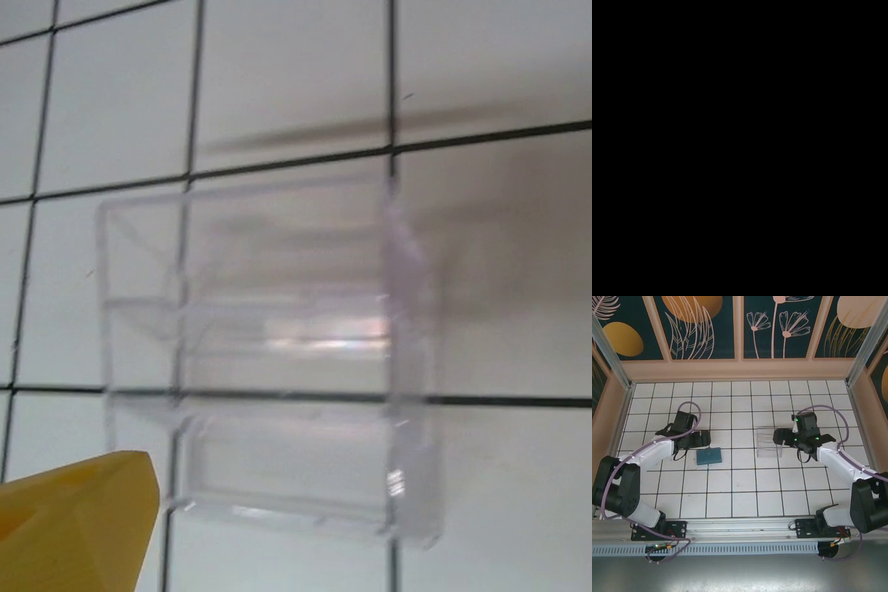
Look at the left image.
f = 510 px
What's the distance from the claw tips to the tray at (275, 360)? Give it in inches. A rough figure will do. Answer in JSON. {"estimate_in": 5}
